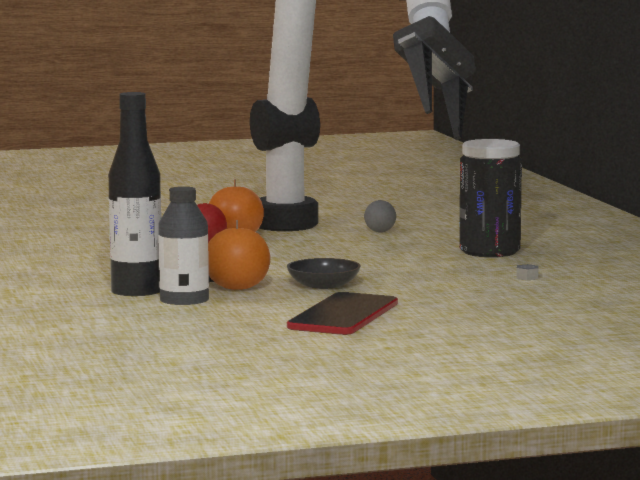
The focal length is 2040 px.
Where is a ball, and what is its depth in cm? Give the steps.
Position in the image: (380, 216)
Edge pixels: (364, 216), (395, 216)
Apparent size = 395 − 364 = 31 px
Actual size ≈ 4.1 cm
Distance = focal length × actual size / apparent size = 2040 × 4.1 / 31 = 269.8 cm
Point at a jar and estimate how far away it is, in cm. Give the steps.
Position in the image: (490, 198)
Edge pixels: (489, 256), (491, 139)
Apparent size = √((491 − 489)² + (256 − 139)²) = 117 px
Actual size ≈ 14.7 cm
Distance = focal length × actual size / apparent size = 2040 × 14.7 / 117 = 256.3 cm
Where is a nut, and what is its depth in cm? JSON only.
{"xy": [527, 272], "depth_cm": 242.6}
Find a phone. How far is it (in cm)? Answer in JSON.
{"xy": [342, 313], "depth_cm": 223.4}
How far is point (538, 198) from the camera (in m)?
2.96
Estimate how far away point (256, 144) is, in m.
2.74
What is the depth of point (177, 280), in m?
2.31
